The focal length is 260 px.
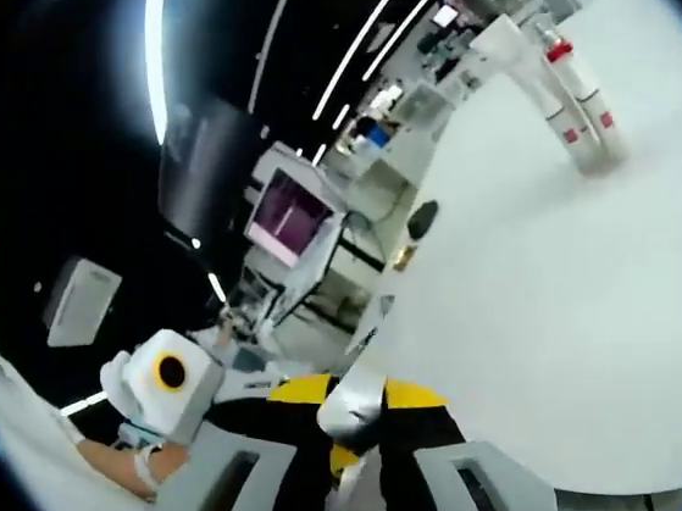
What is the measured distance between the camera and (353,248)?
2.992 ft

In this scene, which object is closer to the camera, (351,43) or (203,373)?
(203,373)

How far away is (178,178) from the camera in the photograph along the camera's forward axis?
738 mm

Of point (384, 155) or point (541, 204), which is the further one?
point (384, 155)

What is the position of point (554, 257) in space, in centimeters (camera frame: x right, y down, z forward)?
(20.8, 0.1, 19.0)

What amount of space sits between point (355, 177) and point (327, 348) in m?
2.51

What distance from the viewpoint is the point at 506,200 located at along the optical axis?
0.31m

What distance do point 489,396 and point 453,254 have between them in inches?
9.41

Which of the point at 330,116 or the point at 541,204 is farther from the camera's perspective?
the point at 330,116

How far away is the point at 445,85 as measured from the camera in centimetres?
178.9

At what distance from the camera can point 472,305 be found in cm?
26.9

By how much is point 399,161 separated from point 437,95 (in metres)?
1.22

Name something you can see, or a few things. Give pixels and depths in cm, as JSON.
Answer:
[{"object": "lit monitor", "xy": [292, 214], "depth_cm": 78.8}]

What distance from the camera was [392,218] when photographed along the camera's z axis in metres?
3.44

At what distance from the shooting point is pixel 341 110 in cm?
494.0

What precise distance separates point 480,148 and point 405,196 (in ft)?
10.10

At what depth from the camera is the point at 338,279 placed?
6.769ft

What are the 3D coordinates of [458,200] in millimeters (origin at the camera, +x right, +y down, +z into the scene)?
(226, -108, 459)
